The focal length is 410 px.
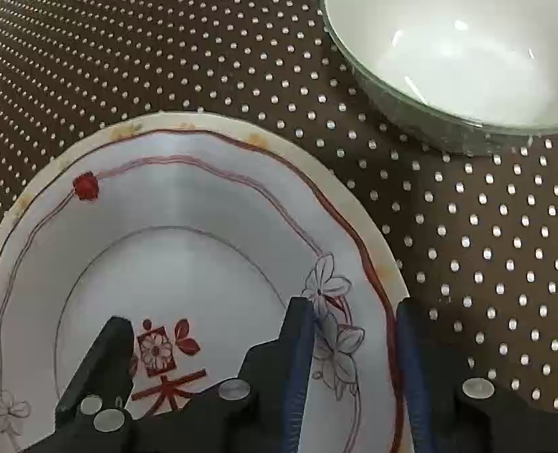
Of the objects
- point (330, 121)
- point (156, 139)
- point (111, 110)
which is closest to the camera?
point (156, 139)

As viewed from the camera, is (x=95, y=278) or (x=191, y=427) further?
(x=95, y=278)

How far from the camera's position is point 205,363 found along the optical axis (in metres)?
0.156

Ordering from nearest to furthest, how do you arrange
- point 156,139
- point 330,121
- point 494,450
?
point 494,450, point 156,139, point 330,121

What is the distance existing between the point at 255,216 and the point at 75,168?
82mm

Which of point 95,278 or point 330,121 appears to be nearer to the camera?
point 95,278

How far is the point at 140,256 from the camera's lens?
0.171 meters

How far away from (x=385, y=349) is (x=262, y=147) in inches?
3.22

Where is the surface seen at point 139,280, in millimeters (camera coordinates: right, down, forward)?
(-61, 24, 170)

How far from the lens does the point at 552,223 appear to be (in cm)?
16.0

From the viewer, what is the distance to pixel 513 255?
0.526 ft

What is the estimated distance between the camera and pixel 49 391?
0.155m

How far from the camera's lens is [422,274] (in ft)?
0.551

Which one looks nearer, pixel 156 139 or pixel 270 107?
pixel 156 139

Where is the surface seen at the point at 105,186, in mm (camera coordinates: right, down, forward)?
(-72, -16, 159)

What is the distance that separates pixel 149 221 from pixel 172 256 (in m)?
0.018

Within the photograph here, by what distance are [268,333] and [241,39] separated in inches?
6.72

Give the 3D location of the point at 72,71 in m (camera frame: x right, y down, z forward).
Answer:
(-0.152, -0.105, 0.253)

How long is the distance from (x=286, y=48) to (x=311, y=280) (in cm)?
14.8

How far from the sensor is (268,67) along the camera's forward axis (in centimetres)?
21.8

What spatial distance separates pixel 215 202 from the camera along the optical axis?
157 millimetres

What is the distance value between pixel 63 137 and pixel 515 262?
263 mm

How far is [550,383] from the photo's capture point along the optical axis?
13.9cm
